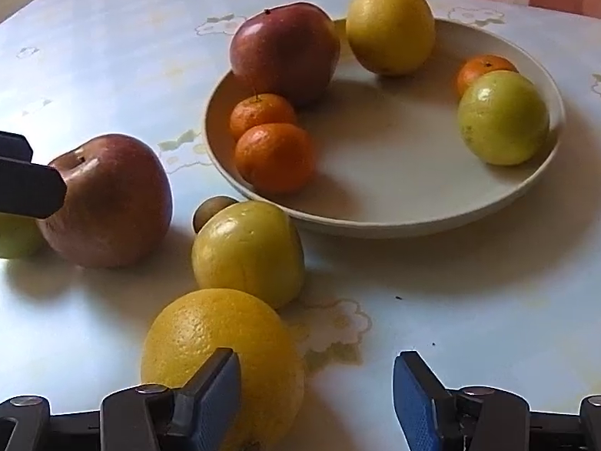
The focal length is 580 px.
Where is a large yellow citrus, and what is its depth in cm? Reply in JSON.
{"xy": [203, 322], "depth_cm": 17.8}
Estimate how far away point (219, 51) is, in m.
0.412
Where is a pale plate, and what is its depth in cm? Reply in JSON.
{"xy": [395, 166], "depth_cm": 29.6}
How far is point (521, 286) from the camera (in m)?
0.240
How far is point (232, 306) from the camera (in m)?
0.187
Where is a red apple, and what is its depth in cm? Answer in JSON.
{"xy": [113, 218], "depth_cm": 23.9}
